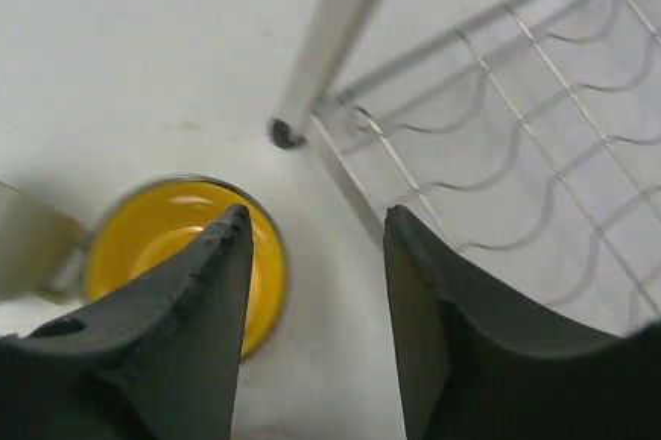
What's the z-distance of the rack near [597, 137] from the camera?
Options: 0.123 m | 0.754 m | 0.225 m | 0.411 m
0.411 m

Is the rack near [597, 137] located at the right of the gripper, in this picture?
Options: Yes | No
Yes

